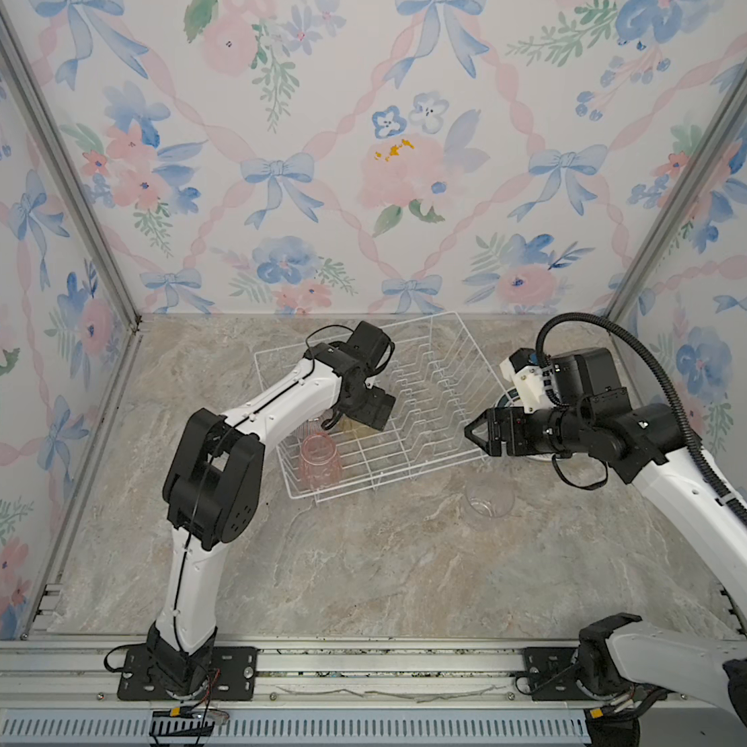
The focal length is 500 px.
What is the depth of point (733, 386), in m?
0.90
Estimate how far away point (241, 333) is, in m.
1.20
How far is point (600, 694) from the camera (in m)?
0.71
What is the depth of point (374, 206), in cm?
103.9
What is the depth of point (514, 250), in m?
1.12
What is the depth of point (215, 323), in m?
1.22
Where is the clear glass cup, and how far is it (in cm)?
(487, 504), 92.5 cm
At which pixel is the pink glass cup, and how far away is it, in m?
(320, 466), 0.871 m
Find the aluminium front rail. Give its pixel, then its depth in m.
(305, 696), 0.742 m
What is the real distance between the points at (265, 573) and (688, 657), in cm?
59.5
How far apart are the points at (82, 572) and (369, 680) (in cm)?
50.9
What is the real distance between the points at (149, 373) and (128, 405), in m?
0.09
